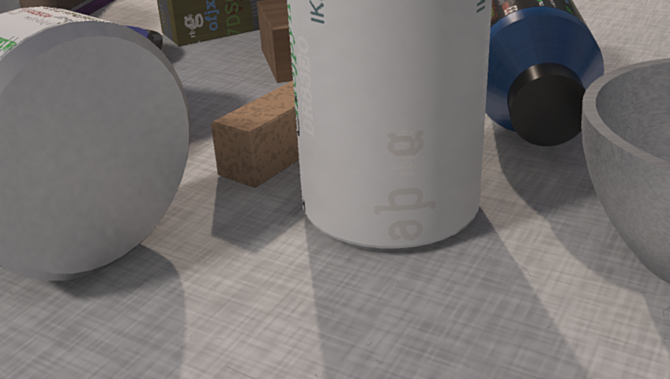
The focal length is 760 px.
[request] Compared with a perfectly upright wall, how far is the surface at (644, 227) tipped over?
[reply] Roughly 23 degrees
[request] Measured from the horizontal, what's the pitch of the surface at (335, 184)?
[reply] Roughly 90 degrees
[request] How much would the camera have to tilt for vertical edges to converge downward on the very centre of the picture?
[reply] Roughly 60 degrees
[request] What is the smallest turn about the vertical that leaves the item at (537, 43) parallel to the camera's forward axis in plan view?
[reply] Roughly 7 degrees
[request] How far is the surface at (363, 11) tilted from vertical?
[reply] Roughly 0 degrees
